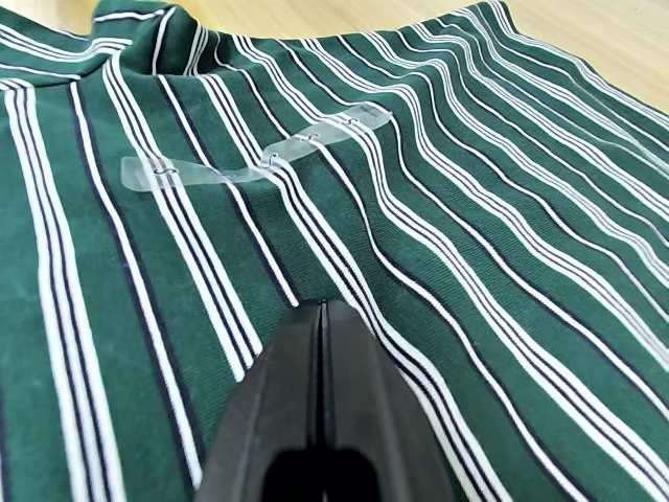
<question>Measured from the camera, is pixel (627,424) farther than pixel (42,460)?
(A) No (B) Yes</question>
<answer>B</answer>
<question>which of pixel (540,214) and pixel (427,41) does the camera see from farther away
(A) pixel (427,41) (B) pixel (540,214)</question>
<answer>A</answer>
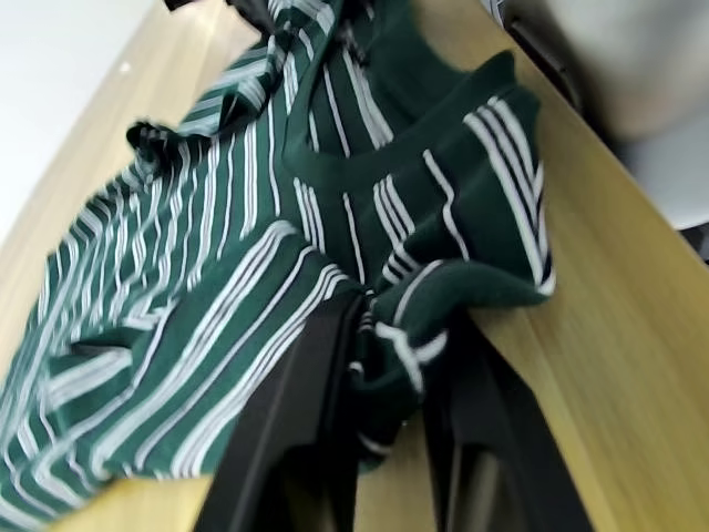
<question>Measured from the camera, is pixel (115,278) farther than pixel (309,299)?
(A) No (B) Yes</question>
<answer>B</answer>
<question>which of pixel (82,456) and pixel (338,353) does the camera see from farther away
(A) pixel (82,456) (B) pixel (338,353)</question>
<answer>A</answer>
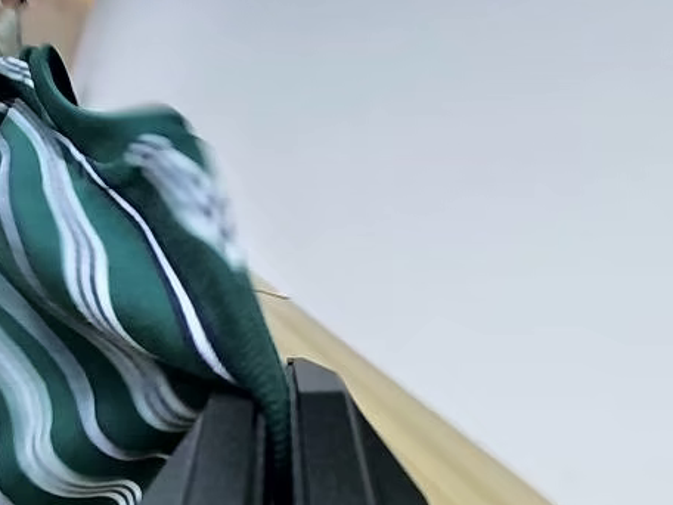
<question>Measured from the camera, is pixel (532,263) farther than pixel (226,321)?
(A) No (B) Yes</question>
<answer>B</answer>
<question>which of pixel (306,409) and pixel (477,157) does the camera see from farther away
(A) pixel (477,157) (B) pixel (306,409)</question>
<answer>A</answer>
